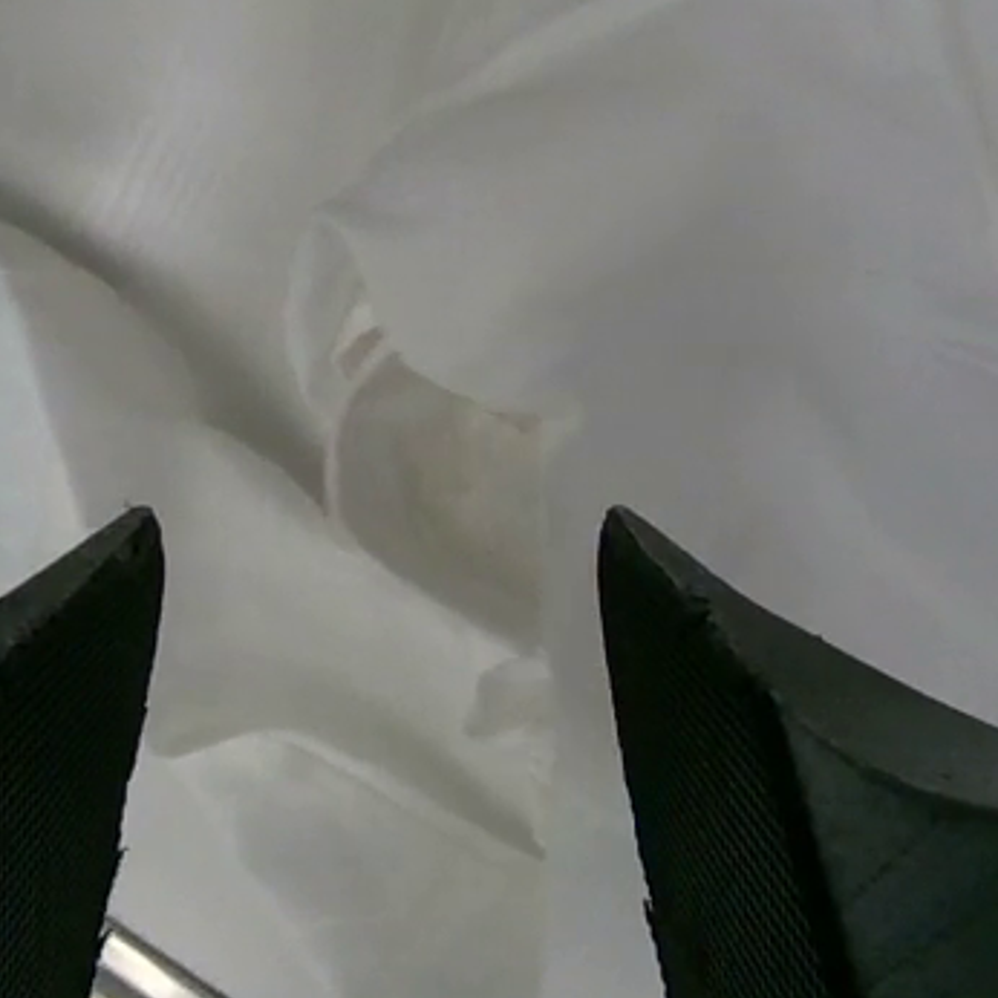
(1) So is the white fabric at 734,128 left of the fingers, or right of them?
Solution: Right, judging by the image.
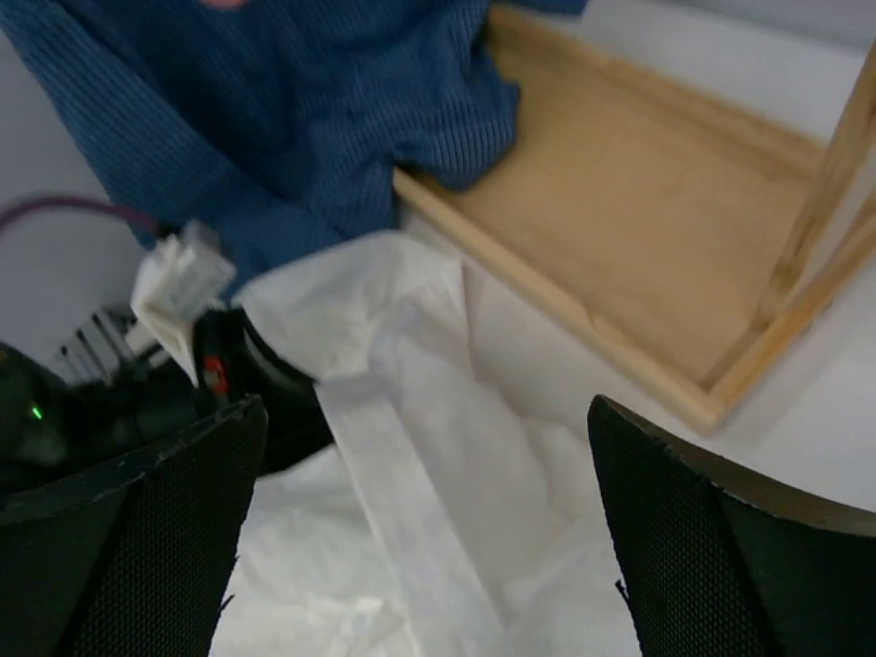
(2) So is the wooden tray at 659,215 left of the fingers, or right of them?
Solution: Right, judging by the image.
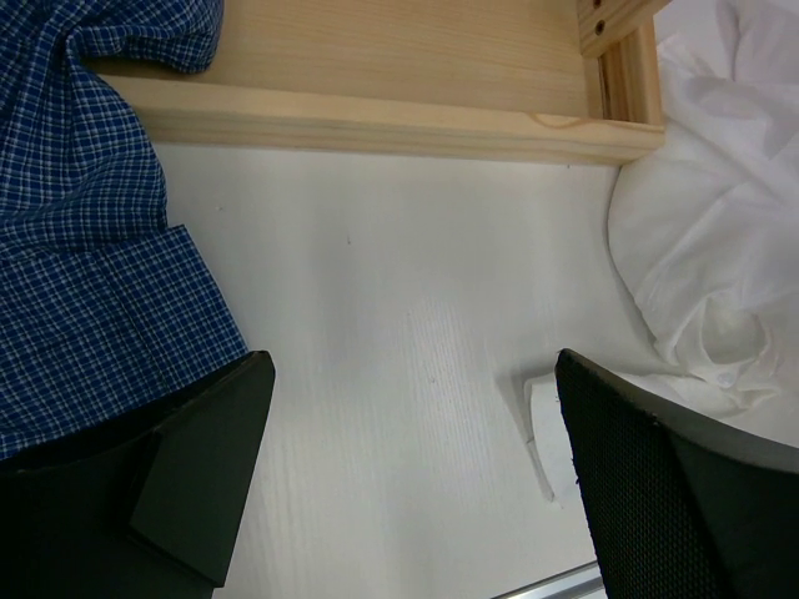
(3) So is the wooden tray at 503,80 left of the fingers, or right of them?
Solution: Right, judging by the image.
